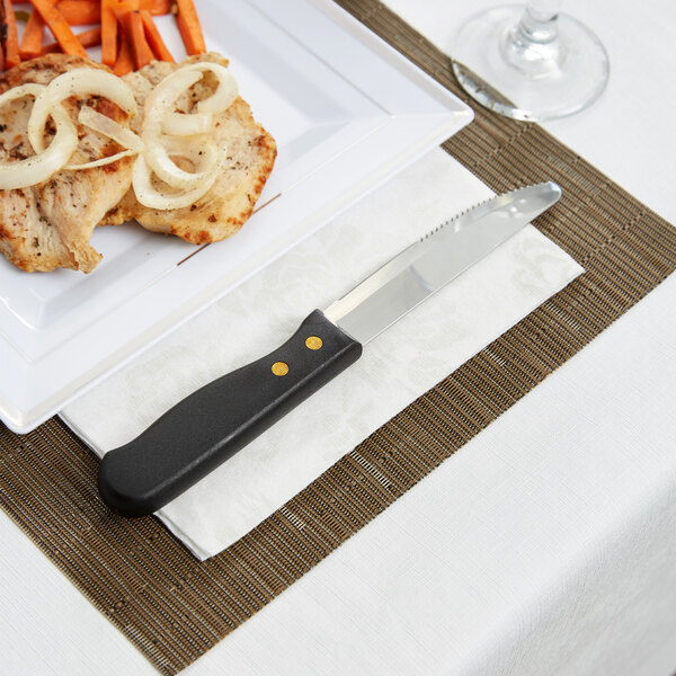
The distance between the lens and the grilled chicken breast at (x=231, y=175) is 0.636 m.
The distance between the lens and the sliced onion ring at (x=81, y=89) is 0.629 m.
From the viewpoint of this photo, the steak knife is 0.590 m away.
